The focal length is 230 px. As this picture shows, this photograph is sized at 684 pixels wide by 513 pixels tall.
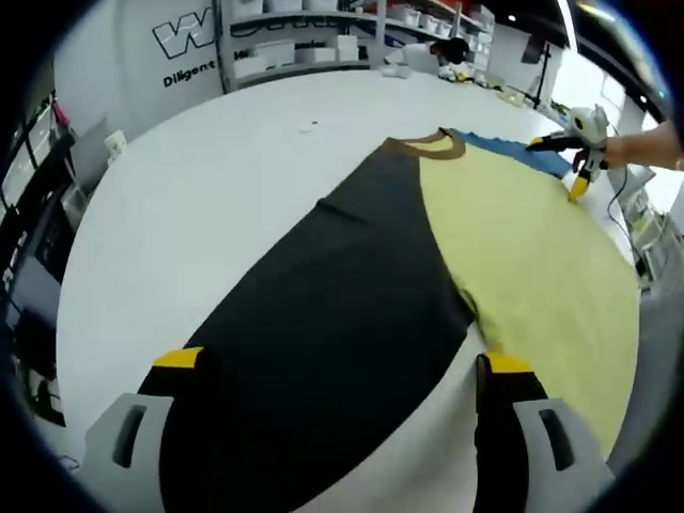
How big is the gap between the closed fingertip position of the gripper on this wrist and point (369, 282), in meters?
0.041

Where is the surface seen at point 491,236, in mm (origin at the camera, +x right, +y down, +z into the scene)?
(123, -17, 164)

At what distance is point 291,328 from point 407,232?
106 millimetres

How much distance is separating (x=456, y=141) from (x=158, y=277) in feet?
1.282

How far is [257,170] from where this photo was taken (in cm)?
22.0

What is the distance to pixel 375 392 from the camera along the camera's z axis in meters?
0.099

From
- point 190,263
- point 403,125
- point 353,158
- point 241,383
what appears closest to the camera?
point 241,383

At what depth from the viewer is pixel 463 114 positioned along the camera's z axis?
39.8cm

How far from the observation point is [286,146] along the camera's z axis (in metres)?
0.253

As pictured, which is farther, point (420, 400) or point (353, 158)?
point (353, 158)

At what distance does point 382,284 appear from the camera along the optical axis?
0.139m

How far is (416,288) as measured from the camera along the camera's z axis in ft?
0.447

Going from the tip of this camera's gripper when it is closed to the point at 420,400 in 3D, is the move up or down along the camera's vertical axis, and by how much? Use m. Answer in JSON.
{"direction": "down", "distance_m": 0.025}

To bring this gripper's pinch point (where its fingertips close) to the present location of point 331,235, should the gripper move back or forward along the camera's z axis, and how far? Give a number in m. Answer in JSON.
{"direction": "forward", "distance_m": 0.038}

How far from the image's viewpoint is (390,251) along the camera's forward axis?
15.4cm

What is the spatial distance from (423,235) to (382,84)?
623 millimetres

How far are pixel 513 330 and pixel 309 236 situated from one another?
15.9cm

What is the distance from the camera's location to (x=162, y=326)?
11.5 centimetres

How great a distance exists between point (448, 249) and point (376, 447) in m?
0.137

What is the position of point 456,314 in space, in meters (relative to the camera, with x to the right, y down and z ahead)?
(0.067, 0.036, 0.124)

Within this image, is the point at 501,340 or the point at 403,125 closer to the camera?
the point at 501,340

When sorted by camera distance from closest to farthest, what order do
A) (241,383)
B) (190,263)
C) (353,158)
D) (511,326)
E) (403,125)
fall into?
(241,383), (511,326), (190,263), (353,158), (403,125)

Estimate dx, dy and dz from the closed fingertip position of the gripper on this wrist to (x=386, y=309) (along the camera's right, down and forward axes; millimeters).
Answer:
(26, -20, 4)

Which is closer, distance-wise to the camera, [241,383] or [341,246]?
[241,383]

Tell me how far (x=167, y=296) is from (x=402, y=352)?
0.548ft

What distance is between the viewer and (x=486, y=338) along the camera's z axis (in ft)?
0.373

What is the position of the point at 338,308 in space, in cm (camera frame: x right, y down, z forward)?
(-0.5, 3.0, 12.9)
